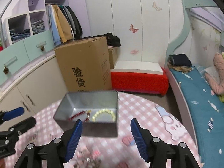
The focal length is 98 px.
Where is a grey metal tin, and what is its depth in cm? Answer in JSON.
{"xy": [91, 128], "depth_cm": 19.3}
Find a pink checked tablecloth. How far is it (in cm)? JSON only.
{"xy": [138, 106], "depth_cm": 27.6}
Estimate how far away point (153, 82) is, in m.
1.125
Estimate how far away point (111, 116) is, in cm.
26.2
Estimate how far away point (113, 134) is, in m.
0.203
